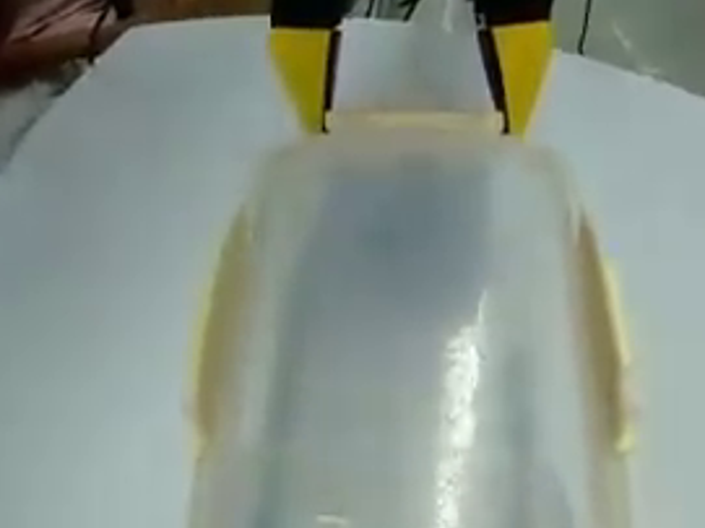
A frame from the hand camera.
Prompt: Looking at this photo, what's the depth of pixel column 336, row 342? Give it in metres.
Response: 0.199 m

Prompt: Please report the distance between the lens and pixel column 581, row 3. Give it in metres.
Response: 2.648 m

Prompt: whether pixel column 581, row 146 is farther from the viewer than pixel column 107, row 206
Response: yes

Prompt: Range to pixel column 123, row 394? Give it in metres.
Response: 0.238 m

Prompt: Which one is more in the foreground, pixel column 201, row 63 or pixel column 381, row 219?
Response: pixel column 381, row 219

